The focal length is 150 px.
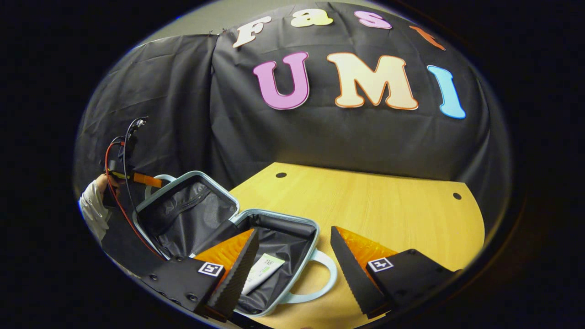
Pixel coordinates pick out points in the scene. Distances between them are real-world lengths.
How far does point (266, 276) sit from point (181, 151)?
834 mm

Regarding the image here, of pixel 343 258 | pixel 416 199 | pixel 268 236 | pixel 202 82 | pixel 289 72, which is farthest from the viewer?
pixel 202 82

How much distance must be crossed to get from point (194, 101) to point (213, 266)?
1.011 m

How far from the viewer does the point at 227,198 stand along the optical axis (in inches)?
17.57

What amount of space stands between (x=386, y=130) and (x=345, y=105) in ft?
0.741

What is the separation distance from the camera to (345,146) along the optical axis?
665 mm

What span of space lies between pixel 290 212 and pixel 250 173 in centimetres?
60.9

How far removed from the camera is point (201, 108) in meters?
0.746

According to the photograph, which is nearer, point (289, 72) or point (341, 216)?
point (341, 216)

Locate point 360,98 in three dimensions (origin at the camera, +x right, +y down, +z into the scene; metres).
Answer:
(0.293, -0.347, 0.523)

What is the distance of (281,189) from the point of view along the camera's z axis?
0.629 meters

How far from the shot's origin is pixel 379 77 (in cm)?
44.4

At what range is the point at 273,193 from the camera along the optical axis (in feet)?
1.995

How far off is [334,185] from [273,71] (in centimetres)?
70.7

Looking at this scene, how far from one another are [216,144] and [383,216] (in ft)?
3.506

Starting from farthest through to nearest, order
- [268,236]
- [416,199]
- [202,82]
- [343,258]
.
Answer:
[202,82]
[416,199]
[268,236]
[343,258]

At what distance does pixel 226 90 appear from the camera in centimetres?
75.1

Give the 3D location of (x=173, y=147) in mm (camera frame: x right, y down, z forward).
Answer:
(-671, -131, 614)

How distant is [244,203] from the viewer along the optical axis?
561 mm

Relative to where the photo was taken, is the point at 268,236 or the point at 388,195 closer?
the point at 268,236

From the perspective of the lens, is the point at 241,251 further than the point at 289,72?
No

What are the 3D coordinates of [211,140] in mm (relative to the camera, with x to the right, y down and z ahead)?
(-560, -213, 881)

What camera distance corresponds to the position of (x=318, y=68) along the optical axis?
0.516 meters
